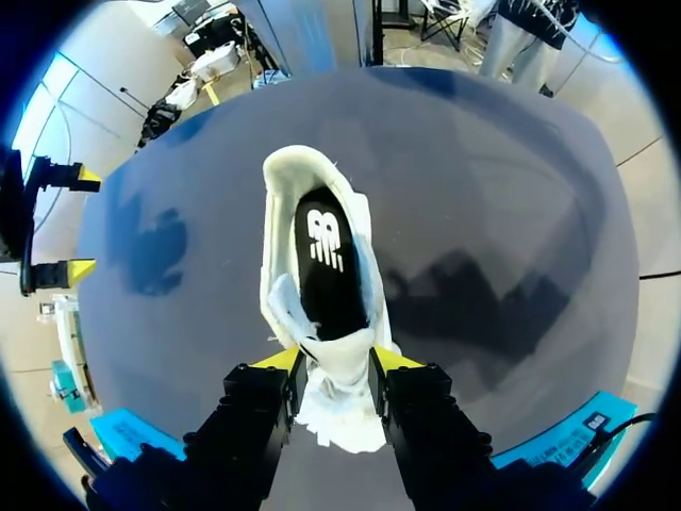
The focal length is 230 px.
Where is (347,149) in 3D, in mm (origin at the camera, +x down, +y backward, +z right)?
(-138, -255, 11)

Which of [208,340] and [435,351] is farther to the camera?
[208,340]

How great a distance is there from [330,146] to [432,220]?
154 millimetres

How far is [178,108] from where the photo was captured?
1299mm

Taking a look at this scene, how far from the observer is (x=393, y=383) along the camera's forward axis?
0.265 ft

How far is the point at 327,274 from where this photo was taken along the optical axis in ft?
0.657

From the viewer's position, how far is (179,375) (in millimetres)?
256

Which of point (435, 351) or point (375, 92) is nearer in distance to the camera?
point (435, 351)

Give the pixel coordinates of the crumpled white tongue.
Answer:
(337, 373)

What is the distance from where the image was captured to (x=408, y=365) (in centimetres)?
9.3

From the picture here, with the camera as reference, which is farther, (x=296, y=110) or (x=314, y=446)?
(x=296, y=110)

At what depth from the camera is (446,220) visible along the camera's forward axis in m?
0.230

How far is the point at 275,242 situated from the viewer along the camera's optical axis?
169mm

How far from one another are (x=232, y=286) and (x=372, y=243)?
17.6 cm

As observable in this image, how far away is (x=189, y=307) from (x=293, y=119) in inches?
11.94

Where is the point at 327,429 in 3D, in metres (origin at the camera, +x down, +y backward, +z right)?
(0.160, -0.169, -0.011)

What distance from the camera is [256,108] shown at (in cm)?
28.5

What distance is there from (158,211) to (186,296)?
0.561 feet
